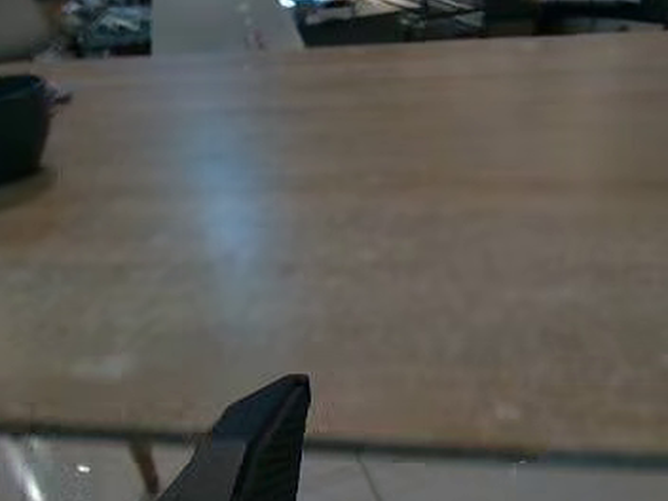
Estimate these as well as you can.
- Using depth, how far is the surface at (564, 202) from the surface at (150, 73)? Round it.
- about 24 inches
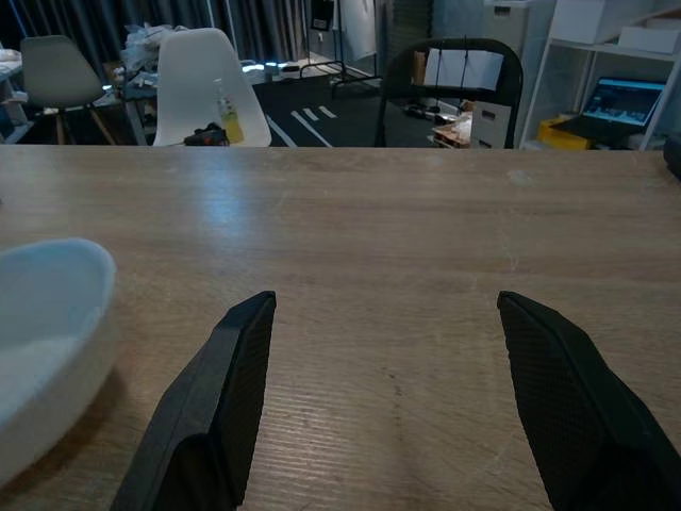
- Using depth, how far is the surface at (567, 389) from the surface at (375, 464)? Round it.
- about 6 inches
